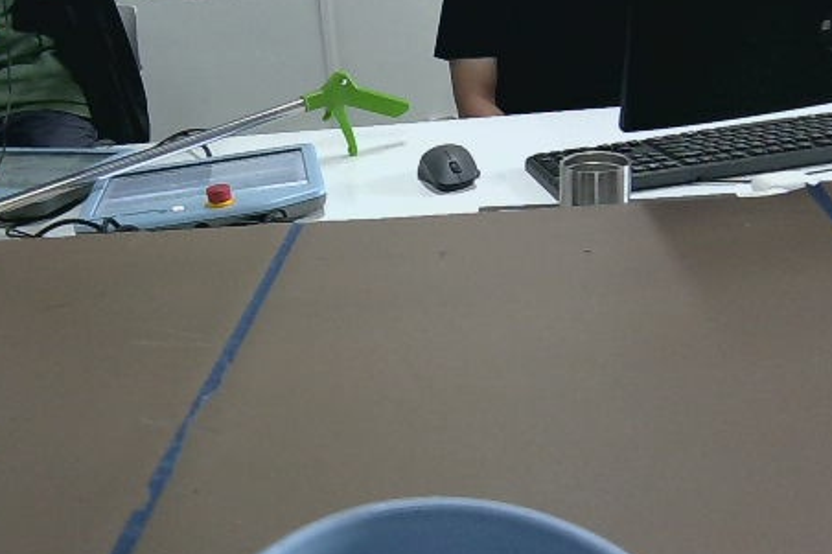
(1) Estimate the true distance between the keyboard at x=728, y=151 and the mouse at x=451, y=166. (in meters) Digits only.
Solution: 0.32
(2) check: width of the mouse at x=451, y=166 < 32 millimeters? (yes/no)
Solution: no
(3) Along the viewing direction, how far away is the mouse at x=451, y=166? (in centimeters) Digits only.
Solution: 105
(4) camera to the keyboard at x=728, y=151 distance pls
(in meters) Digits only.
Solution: 1.00
